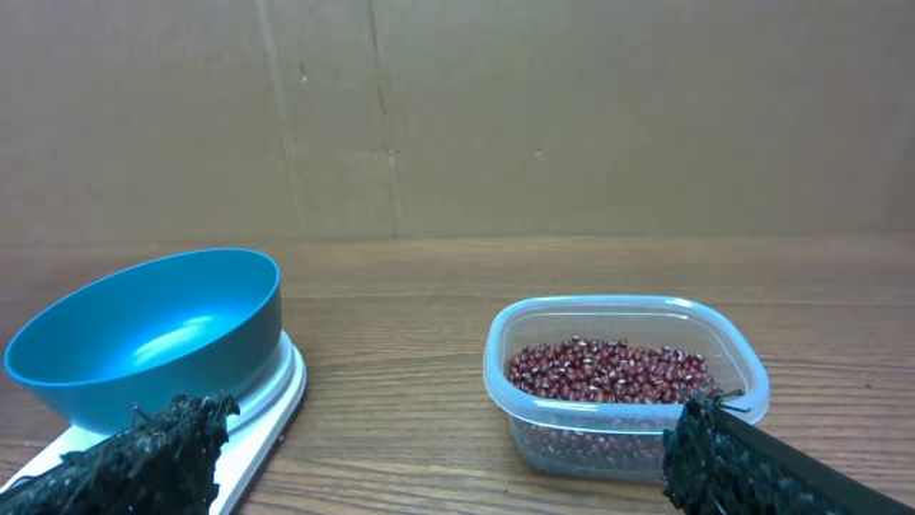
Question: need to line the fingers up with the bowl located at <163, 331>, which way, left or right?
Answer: Pretty sure it's left.

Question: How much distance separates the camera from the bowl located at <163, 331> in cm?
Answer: Roughly 38.4 centimeters.

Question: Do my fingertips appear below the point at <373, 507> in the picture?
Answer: No.

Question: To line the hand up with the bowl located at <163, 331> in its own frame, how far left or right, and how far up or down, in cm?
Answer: The gripper should go 24.3 centimeters to the left and 14.6 centimeters down.

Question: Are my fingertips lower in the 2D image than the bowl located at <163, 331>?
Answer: Yes.

